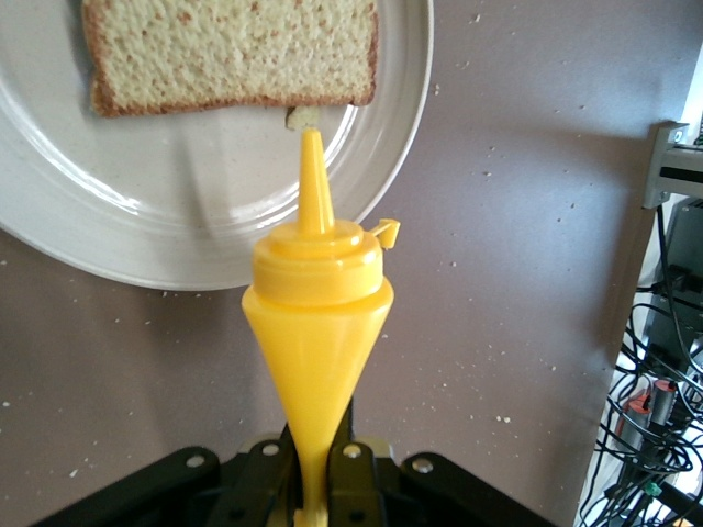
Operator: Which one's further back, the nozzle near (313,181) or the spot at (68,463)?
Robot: The spot at (68,463)
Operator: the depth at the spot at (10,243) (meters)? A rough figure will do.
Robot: 0.16 m
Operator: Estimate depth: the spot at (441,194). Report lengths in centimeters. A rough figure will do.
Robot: 28 cm
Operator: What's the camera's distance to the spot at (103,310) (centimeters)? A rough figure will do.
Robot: 19 cm
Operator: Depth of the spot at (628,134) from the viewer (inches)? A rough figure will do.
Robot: 15 in
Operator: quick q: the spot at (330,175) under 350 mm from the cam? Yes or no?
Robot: Yes
